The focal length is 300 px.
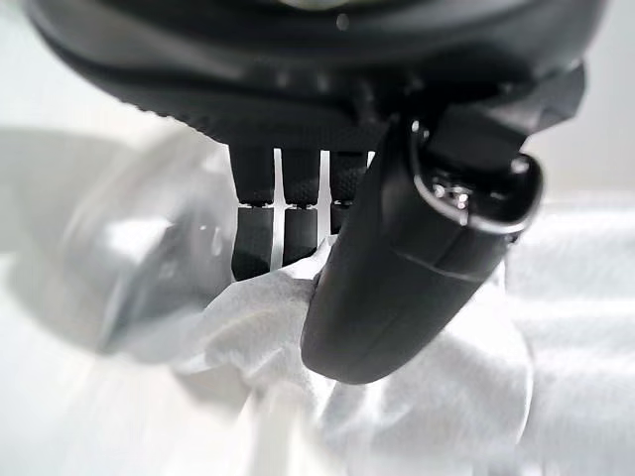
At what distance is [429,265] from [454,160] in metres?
0.020

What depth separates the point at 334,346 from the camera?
0.284 ft

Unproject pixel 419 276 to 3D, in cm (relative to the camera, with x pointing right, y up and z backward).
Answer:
(1.8, -0.5, -6.2)

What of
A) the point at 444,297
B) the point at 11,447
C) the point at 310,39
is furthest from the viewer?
the point at 11,447

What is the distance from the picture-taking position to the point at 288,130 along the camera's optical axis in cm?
6.8

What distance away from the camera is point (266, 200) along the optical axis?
134mm

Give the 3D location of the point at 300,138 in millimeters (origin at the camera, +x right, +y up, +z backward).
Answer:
(-8, 27, -72)

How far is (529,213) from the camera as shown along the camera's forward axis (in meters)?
0.054

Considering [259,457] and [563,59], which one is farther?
[259,457]

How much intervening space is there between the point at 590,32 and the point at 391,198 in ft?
0.128

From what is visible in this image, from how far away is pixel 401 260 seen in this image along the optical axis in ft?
0.200

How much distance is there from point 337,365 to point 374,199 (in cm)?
5.6

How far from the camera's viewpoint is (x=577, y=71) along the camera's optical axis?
49mm

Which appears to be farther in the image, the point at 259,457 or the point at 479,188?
the point at 259,457

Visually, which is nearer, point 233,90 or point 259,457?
point 233,90

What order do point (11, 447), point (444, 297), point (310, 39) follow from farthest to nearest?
1. point (11, 447)
2. point (444, 297)
3. point (310, 39)

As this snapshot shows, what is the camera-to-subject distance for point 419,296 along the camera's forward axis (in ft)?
0.216

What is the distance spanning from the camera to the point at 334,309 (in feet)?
0.260

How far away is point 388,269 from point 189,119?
55 mm

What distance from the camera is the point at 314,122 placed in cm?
6.3

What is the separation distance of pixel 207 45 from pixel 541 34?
4.9 centimetres

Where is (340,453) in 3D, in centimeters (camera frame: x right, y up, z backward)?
(0.4, -10.2, -15.1)
